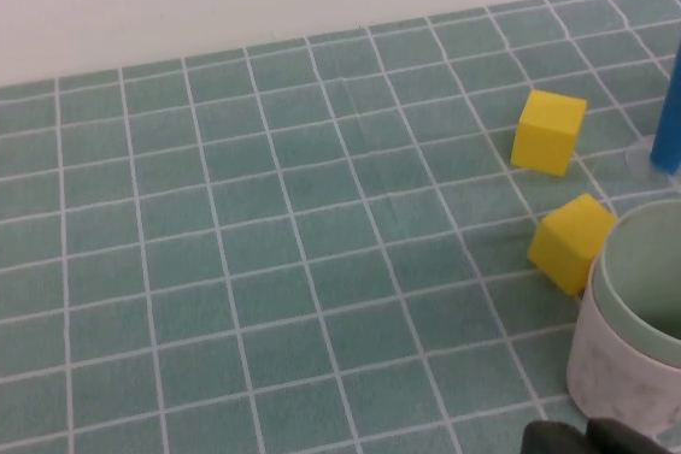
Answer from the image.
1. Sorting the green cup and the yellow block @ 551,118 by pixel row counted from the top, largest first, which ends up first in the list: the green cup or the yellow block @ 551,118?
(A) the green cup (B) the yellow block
A
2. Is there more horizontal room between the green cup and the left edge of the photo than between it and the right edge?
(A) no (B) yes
B
